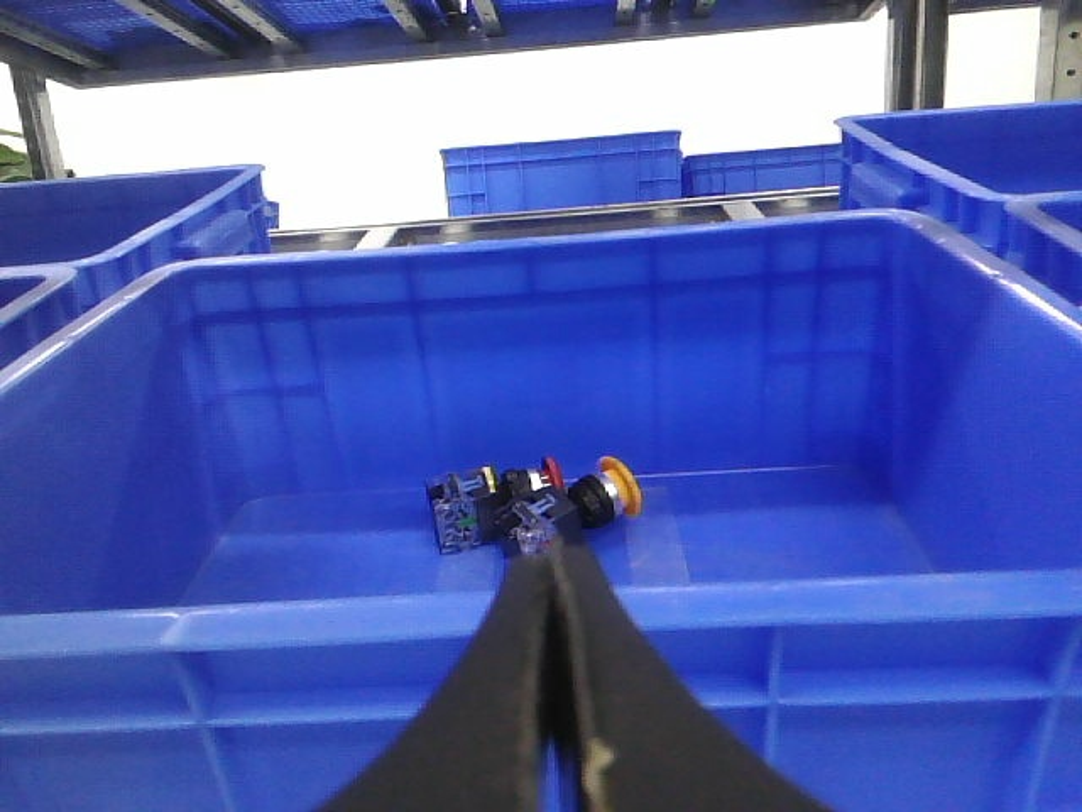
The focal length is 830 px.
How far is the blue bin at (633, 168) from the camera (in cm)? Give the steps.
Real size ≈ 42.5 cm
Edges: (447, 183), (680, 164)
Size in the image = √((680 − 447)² + (183 − 164)²) = 234 px
Depth = focal length × real size ÷ size in the image = 830 × 42.5 ÷ 234 = 150.7 cm
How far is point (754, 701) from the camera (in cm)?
19.9
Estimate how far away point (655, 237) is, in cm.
46.8
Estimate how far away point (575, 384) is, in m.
0.508
